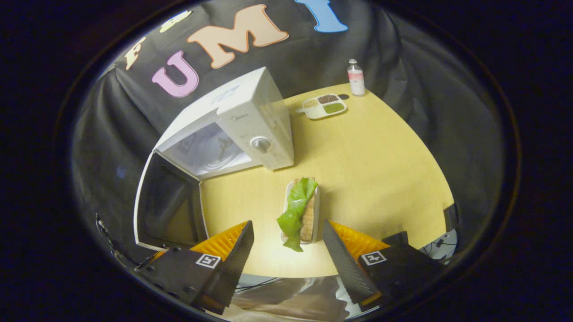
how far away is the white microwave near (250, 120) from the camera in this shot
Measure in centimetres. Depth: 25.2 cm.
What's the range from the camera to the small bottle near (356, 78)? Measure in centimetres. I'd say 38.2 cm.
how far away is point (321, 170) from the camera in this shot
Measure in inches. The depth is 13.9 in.
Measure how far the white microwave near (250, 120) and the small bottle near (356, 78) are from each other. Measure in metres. approx 0.435 m
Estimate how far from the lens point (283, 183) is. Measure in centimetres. I'd estimate 37.7 cm.
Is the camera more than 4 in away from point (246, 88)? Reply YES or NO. YES.
